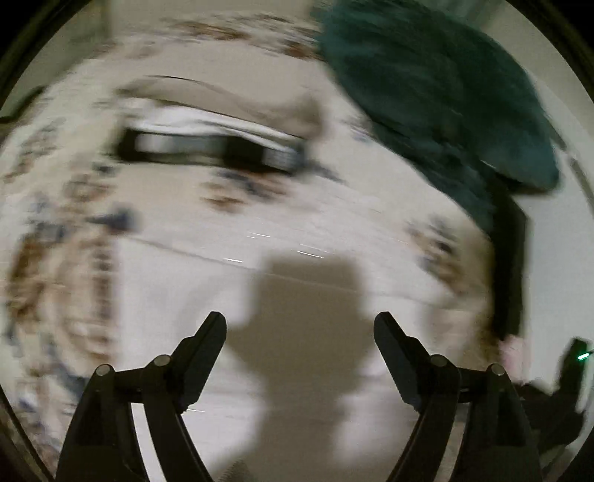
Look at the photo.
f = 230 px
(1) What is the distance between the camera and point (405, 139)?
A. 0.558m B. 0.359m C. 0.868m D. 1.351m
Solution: B. 0.359m
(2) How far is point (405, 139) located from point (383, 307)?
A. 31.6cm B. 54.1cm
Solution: A. 31.6cm
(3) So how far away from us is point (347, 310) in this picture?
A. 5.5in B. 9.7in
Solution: B. 9.7in
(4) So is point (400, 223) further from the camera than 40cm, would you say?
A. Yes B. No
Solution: B. No
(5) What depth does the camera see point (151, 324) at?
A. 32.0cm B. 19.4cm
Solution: B. 19.4cm
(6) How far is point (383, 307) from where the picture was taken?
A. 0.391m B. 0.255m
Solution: B. 0.255m
